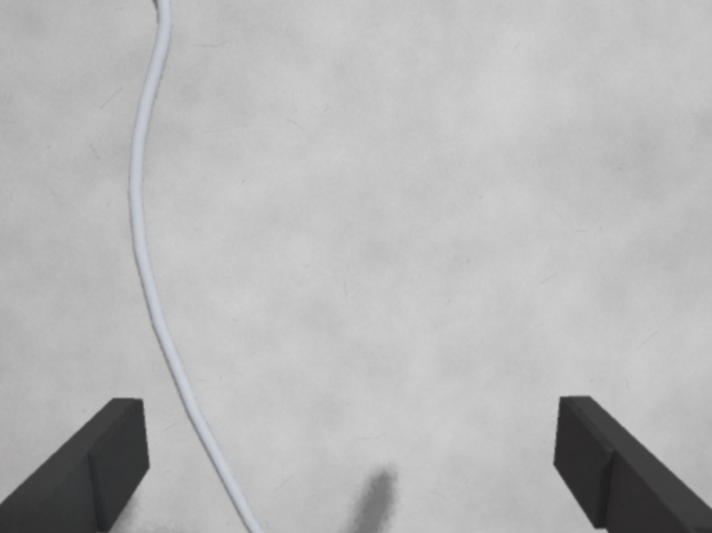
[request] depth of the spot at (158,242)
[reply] Maybe 23.1 centimeters.
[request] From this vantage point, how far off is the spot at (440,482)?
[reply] 25.4 centimeters, roughly.
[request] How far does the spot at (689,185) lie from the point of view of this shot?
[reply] It's roughly 24.5 centimeters from the lens.
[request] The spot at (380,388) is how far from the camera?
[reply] I'd say 24.6 centimeters.
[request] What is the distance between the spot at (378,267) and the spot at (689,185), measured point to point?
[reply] approx 14.0 centimeters
